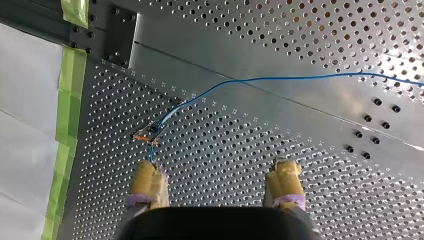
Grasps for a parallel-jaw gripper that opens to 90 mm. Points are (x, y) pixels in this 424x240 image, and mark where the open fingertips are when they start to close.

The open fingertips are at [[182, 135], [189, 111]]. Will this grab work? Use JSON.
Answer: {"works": false, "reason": "misses"}

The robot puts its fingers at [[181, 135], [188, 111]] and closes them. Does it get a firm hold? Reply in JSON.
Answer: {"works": false, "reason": "misses"}

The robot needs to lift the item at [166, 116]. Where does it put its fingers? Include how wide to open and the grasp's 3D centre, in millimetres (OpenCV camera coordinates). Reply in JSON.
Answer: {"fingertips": [[163, 108], [174, 120]], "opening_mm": 29, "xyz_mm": [-76, -24, 517]}

